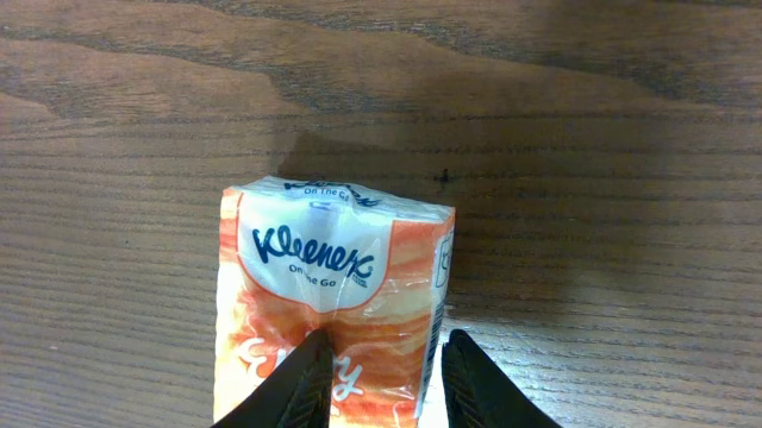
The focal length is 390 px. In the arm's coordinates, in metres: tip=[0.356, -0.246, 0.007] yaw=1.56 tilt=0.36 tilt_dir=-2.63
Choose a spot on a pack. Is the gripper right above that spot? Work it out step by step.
Pack: at (323, 255)
Where the gripper would land: (380, 351)
Error right in the image ≈ -0.009 m
Error up in the image ≈ 0.027 m
Image right, in the arm's axes = (cos(yaw), sin(yaw)) = (cos(1.56), sin(1.56)) = (0.011, 1.000)
Image up, in the arm's axes = (-sin(yaw), cos(yaw)) = (-1.000, 0.011)
Move = error right * image right + error up * image up = -0.009 * (0.011, 1.000) + 0.027 * (-1.000, 0.011) = (-0.027, -0.009) m
Goal = tip + move = (0.356, -0.246) + (-0.027, -0.009) = (0.329, -0.255) m
Distance to move = sqrt((-0.027)^2 + (-0.009)^2) = 0.028 m
Lined up (within 0.02 m)? 0.028 >= 0.02, so no
